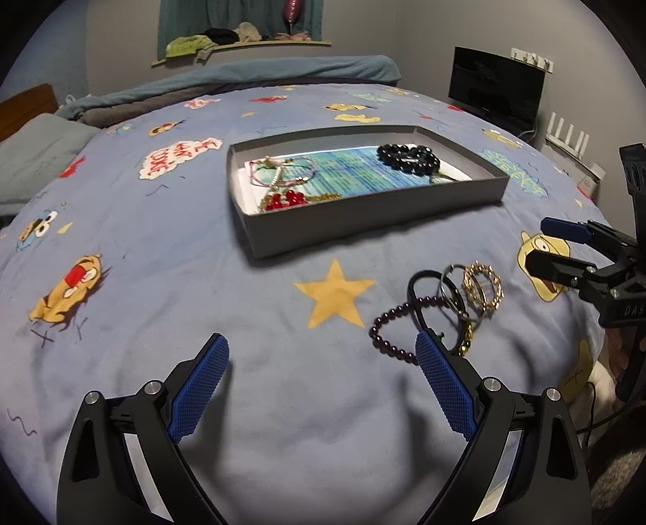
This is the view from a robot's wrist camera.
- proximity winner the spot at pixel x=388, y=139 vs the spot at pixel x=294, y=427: the spot at pixel x=294, y=427
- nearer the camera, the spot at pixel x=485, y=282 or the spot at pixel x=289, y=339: the spot at pixel x=289, y=339
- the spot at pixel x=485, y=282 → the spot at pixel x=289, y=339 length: 15.5 cm
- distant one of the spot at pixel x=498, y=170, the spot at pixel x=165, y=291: the spot at pixel x=498, y=170
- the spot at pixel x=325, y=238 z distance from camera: 18.1 cm
